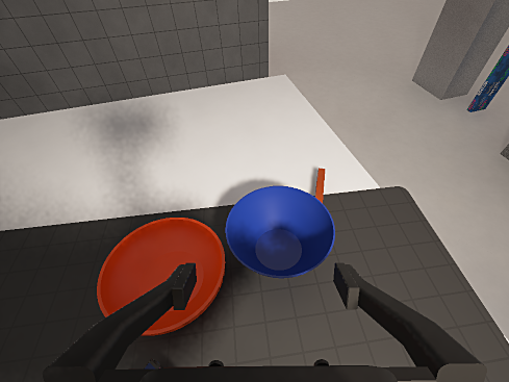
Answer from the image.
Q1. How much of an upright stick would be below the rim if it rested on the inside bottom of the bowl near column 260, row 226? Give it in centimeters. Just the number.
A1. 4.1

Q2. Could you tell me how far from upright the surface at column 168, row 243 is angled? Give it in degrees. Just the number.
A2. 56

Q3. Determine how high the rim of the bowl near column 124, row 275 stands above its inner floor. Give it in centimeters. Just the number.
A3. 2.6

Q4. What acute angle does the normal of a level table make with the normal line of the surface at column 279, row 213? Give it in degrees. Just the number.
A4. 57

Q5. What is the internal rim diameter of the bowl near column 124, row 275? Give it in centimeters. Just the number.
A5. 10.0

